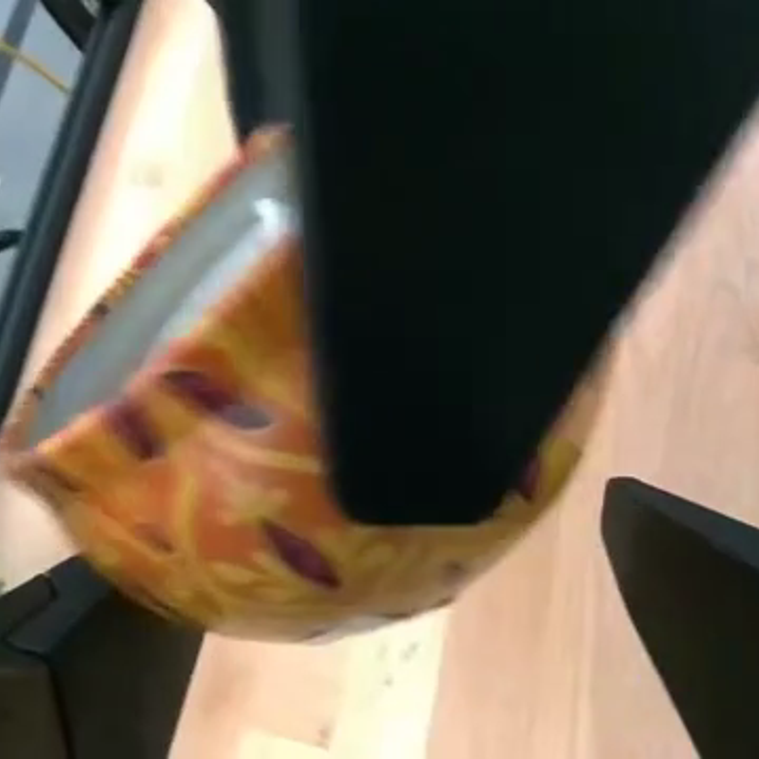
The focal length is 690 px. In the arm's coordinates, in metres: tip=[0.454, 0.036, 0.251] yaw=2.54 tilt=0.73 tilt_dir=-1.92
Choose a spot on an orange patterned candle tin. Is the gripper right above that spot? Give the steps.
Orange patterned candle tin: pixel (161, 433)
Going straight down, the gripper lands at: (405, 505)
Error right in the picture ≈ -0.012 m
Error up in the picture ≈ -0.003 m
Picture right, in the arm's axes = (cos(yaw), sin(yaw)) = (cos(2.54), sin(2.54)) = (-0.824, 0.566)
Picture up, in the arm's axes = (-sin(yaw), cos(yaw)) = (-0.566, -0.824)
Move = error right · picture right + error up · picture up = -0.012 · (-0.824, 0.566) + (-0.003) · (-0.566, -0.824) = (0.012, -0.004) m
New position = tip + move = (0.454, 0.036) + (0.012, -0.004) = (0.466, 0.032) m
Distance to move = √(0.012² + (-0.004)²) = 0.013 m
Lined up (within 0.02 m)? 0.013 < 0.02, so yes
